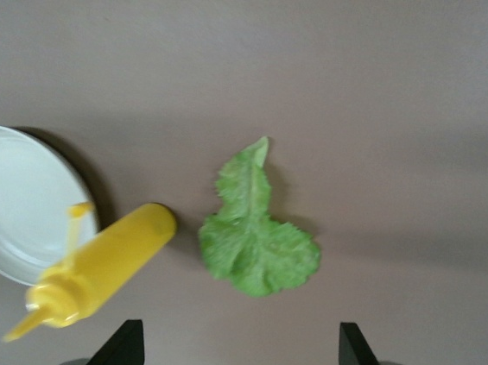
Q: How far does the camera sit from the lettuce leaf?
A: 34 cm
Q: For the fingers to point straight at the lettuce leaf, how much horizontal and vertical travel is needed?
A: 0 cm to the right and 1 cm up
